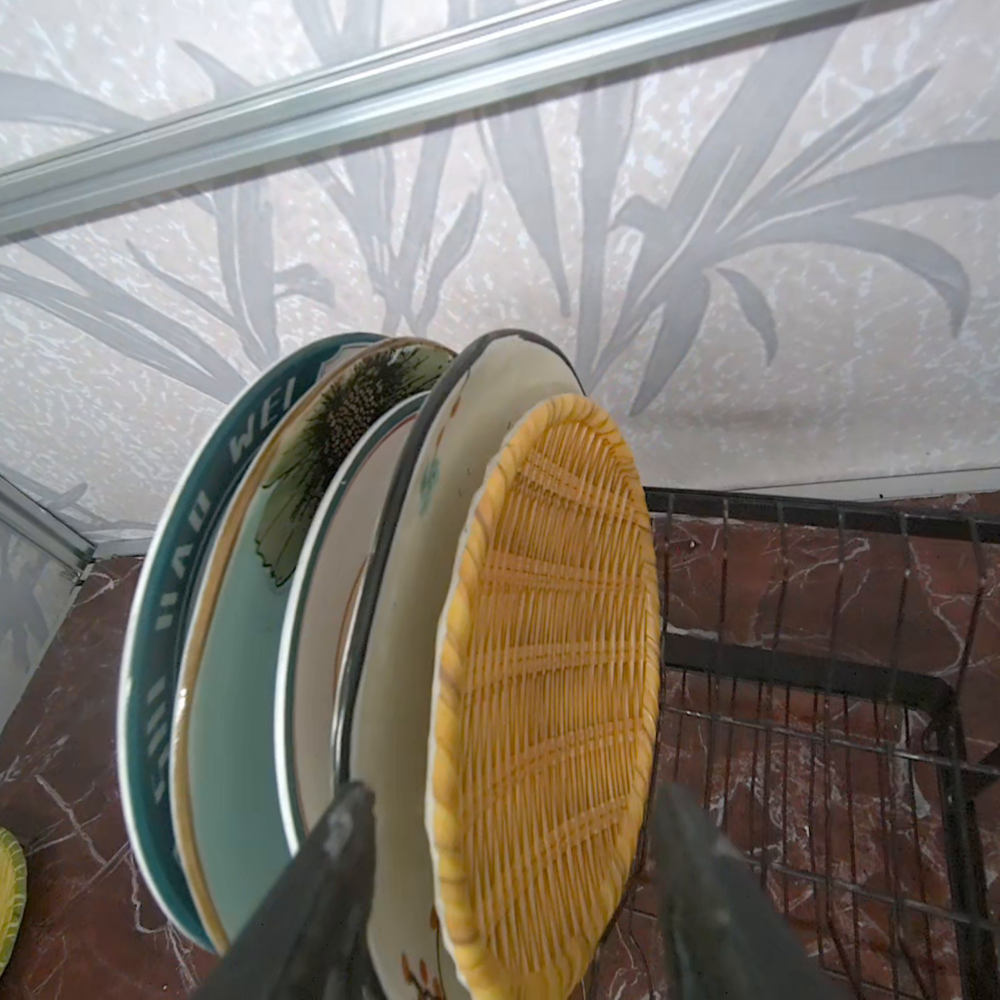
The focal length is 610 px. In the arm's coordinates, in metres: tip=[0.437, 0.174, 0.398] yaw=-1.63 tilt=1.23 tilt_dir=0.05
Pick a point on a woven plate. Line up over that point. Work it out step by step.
Woven plate: at (553, 666)
Going straight down, the gripper lands at: (688, 995)
Gap right in the picture ≈ -0.012 m
Gap up in the picture ≈ 0.071 m
Picture right, in the arm's axes = (cos(yaw), sin(yaw)) = (cos(-1.63), sin(-1.63)) = (-0.059, -0.998)
Picture up, in the arm's axes = (-sin(yaw), cos(yaw)) = (0.998, -0.059)
Move = gap right * picture right + gap up * picture up = -0.012 * (-0.059, -0.998) + 0.071 * (0.998, -0.059) = (0.072, 0.008) m
Goal = tip + move = (0.437, 0.174) + (0.072, 0.008) = (0.509, 0.182) m
Length of the move = sqrt(0.072^2 + 0.008^2) = 0.072 m
Lined up to begin with (within 0.02 m)? 0.072 >= 0.02, so no
